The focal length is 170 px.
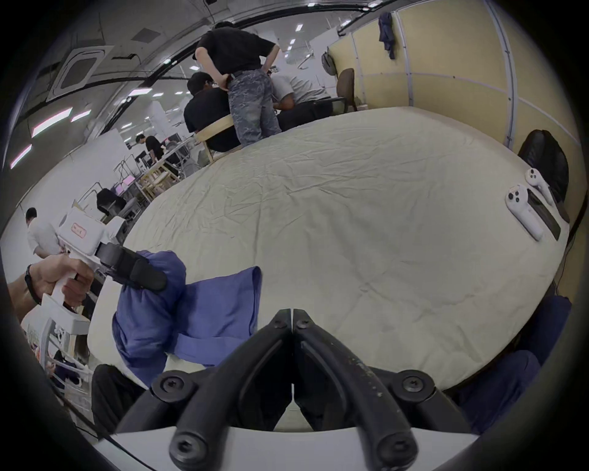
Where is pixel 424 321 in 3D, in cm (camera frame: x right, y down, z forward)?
(15.3, 10.1, 15.2)

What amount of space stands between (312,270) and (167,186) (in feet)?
12.626

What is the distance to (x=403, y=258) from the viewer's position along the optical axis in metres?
0.214

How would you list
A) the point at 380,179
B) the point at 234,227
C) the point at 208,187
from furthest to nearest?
the point at 208,187, the point at 234,227, the point at 380,179

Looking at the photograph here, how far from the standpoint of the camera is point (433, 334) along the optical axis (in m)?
0.137

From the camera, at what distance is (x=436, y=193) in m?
0.262

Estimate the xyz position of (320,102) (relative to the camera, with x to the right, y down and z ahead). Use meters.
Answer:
(0.203, -1.052, 1.097)

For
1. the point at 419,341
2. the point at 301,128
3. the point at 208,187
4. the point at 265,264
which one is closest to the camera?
the point at 419,341

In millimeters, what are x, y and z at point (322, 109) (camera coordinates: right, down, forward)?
(223, -1011, 1140)

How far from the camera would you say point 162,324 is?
18.9 centimetres

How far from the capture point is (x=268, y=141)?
0.832 m

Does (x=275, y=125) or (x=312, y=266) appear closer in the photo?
(x=312, y=266)

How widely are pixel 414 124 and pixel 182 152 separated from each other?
7425mm

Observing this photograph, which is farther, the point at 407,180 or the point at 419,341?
the point at 407,180

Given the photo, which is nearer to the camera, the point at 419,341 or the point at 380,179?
the point at 419,341

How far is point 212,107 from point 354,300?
1.464m

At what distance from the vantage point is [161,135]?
5036 mm

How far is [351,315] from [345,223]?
6.21 inches

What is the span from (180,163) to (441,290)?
23.808ft

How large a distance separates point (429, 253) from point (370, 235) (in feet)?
0.317

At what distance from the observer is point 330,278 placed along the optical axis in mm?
235

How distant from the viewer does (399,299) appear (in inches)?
7.17

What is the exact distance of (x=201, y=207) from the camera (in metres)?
0.545
